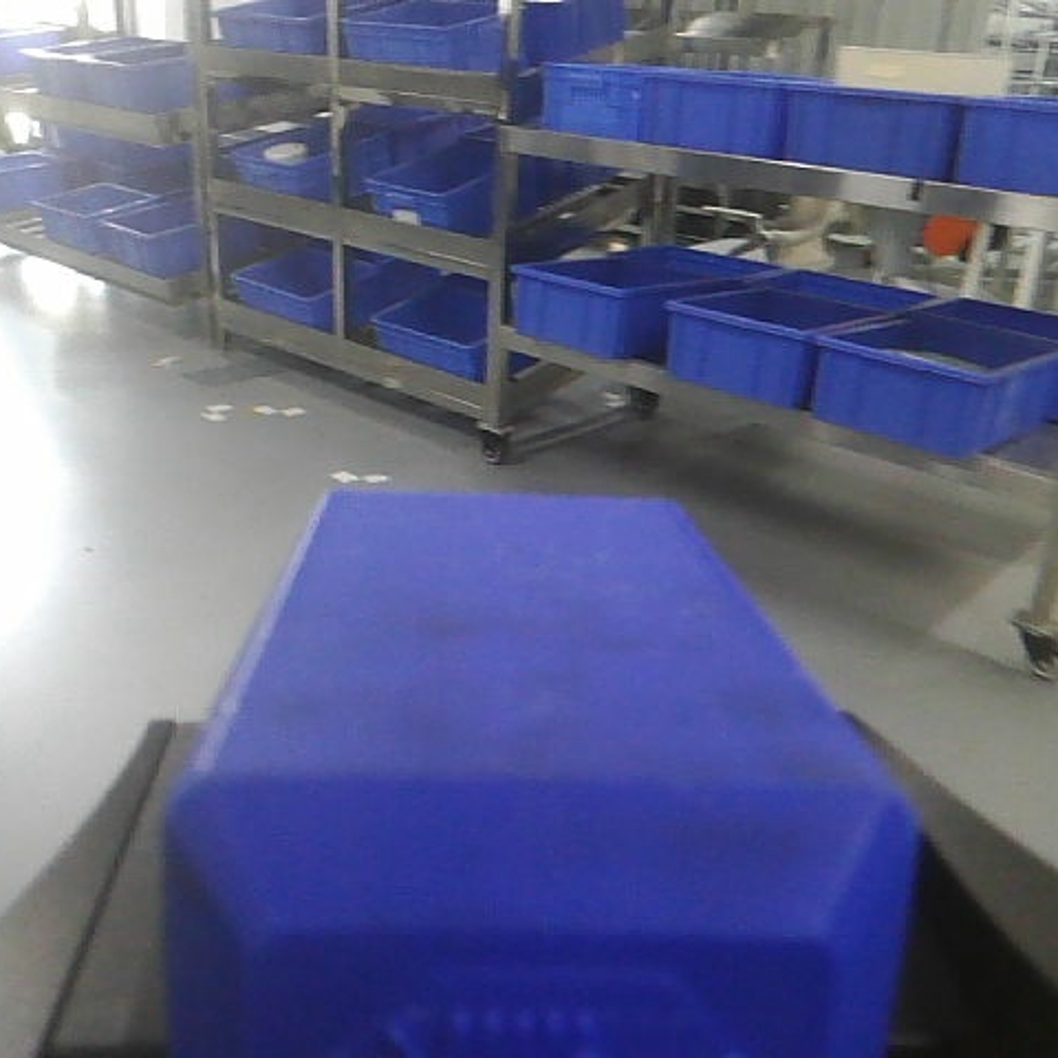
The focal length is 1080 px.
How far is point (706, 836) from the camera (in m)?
0.071
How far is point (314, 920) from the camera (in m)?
0.065
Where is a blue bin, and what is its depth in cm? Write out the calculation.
Position in the image: (567, 816)
Edge pixels: (184, 774), (887, 774)
Span in the image = 887 − 184 = 703 px
True span ≈ 4.9 cm
Depth = focal length × true span / span in the image = 1080 × 4.9 / 703 = 7.5 cm
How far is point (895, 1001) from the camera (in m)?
0.080
